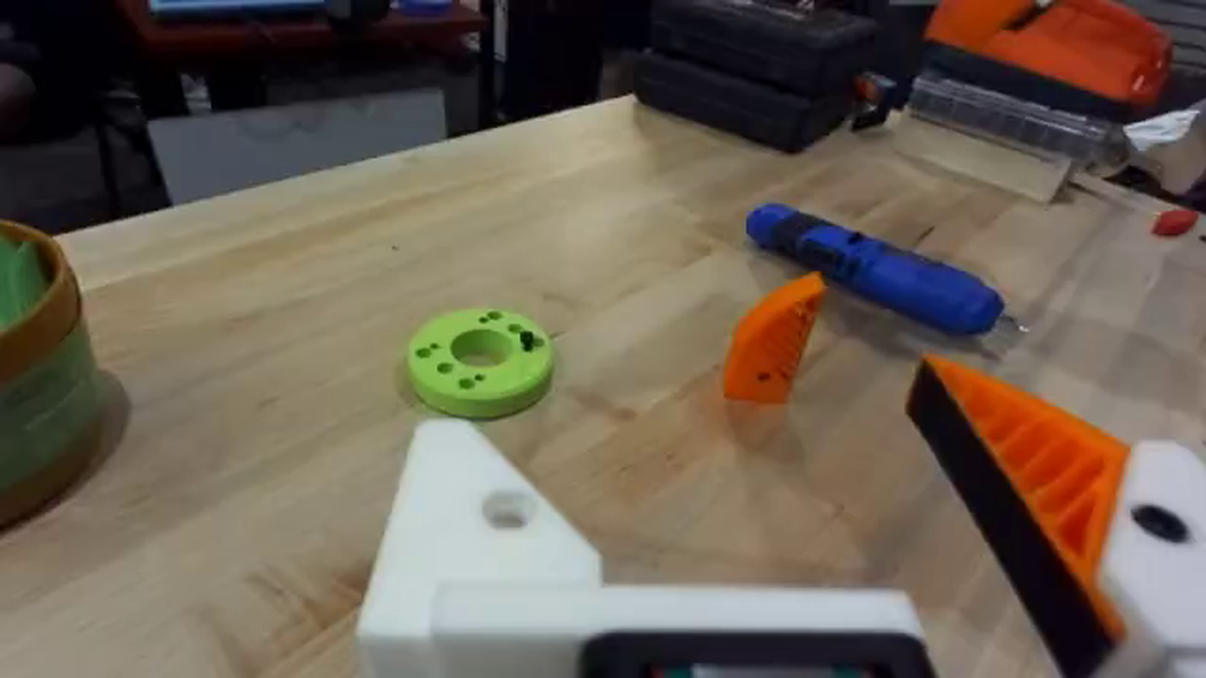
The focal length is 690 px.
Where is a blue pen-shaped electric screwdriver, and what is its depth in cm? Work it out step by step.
Position in the image: (924, 289)
Edges: (746, 221), (998, 318)
Apparent size = sqrt((998 - 746)^2 + (318 - 221)^2) = 270 px
Actual size ≈ 20.4 cm
Depth = focal length * actual size / apparent size = 690 * 20.4 / 270 = 52.1 cm
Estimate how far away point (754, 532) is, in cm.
35.6
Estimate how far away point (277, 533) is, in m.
0.33
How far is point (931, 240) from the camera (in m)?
0.65
